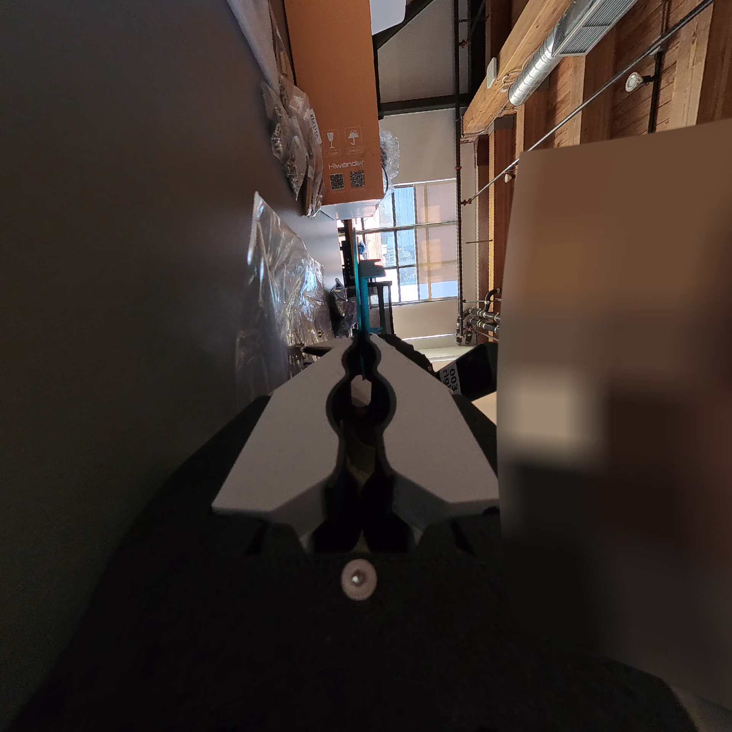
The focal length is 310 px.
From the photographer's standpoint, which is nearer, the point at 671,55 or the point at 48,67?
the point at 48,67

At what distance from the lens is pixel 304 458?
7.5 centimetres

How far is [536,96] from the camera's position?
4092 millimetres

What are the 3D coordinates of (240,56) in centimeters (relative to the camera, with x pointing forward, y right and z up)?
(16.6, -6.8, 16.7)

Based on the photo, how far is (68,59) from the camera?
6.3cm

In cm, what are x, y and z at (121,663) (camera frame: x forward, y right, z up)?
(4.1, -3.3, -4.0)

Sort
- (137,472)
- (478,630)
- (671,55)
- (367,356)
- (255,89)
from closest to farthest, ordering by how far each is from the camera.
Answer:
(478,630)
(137,472)
(367,356)
(255,89)
(671,55)

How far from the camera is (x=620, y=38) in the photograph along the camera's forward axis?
2957 millimetres

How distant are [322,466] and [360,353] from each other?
0.068 m

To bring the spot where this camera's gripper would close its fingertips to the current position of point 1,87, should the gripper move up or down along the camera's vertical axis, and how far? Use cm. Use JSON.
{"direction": "up", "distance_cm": 3.1}

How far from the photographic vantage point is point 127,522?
67mm

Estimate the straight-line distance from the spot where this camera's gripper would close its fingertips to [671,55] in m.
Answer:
4.240

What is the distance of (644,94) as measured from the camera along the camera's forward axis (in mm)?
2765

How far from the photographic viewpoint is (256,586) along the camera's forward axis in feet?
0.160

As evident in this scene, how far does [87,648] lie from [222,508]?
0.082 feet

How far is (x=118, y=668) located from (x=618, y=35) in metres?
5.016

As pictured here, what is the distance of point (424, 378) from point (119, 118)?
4.22 inches

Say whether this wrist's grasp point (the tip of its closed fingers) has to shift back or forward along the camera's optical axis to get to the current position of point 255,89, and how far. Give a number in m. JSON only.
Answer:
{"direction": "forward", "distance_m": 0.036}

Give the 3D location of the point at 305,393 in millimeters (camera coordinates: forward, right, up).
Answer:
(97, -19, -9)

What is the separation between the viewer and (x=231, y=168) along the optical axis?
141mm

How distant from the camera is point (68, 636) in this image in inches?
2.09

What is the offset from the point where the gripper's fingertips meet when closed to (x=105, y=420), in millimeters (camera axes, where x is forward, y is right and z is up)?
(-89, -54, -26)

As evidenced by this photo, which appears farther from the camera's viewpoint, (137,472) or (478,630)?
(137,472)

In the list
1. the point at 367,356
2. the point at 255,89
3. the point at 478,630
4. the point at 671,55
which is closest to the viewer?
the point at 478,630

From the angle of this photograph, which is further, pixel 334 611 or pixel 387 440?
pixel 387 440

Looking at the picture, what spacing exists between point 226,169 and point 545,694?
0.182 metres

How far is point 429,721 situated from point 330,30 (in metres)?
0.476
